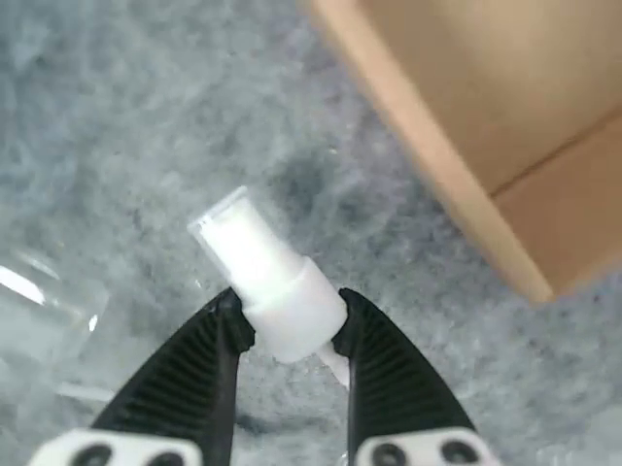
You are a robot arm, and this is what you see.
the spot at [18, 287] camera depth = 15 cm
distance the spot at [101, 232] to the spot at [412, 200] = 10 cm
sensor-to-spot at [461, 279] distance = 15 cm
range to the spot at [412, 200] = 14 cm
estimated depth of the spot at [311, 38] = 12 cm
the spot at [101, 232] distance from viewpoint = 14 cm
